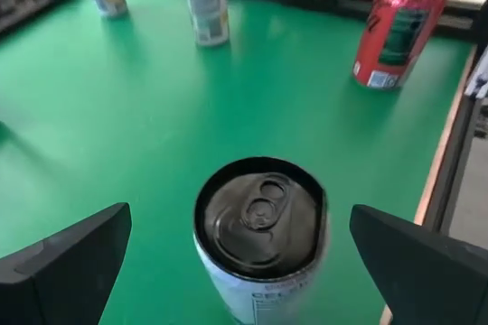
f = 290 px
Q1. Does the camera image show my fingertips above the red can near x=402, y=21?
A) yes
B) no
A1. B) no

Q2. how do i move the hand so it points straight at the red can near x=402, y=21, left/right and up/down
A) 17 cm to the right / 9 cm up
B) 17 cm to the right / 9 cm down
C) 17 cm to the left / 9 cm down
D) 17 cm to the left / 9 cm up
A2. A) 17 cm to the right / 9 cm up

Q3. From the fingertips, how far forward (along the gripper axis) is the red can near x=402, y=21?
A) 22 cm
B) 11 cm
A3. A) 22 cm

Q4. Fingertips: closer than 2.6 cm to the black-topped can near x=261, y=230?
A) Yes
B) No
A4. A) Yes

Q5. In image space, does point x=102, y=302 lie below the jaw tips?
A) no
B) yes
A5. B) yes

